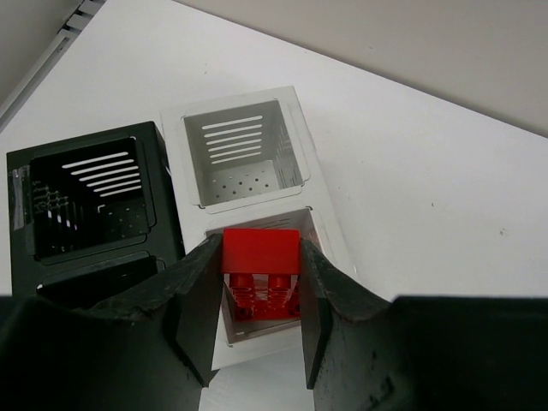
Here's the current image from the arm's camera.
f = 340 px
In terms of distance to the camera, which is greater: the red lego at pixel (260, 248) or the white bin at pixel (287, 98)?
white bin

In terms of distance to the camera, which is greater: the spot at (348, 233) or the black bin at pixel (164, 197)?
spot at (348, 233)

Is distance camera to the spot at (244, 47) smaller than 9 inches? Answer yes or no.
no

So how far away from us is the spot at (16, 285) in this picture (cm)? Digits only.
21.1

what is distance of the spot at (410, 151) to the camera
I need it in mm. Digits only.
401

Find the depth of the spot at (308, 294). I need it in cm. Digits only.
10.4

